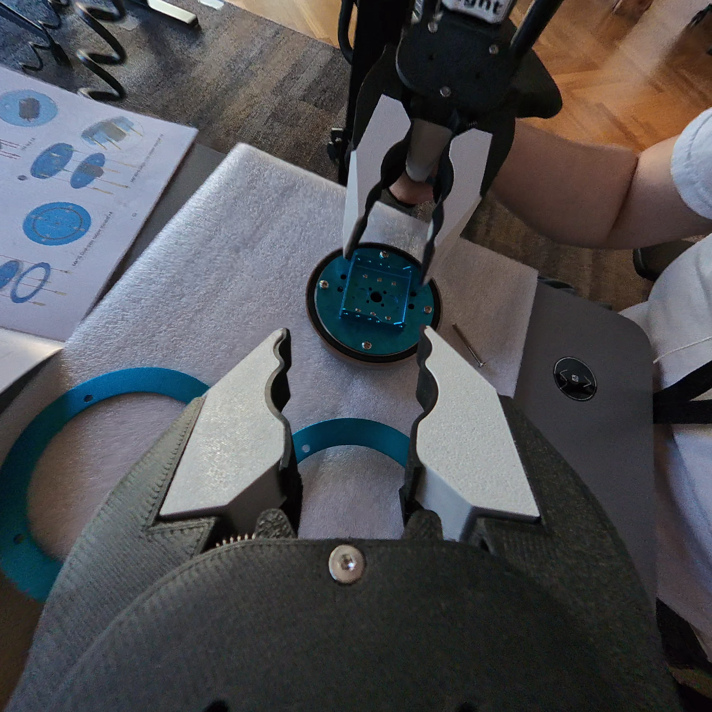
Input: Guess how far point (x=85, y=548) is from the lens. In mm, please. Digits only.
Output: 56
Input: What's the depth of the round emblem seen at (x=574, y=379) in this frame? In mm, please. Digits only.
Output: 225
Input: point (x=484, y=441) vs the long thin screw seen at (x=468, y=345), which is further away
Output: long thin screw seen at (x=468, y=345)
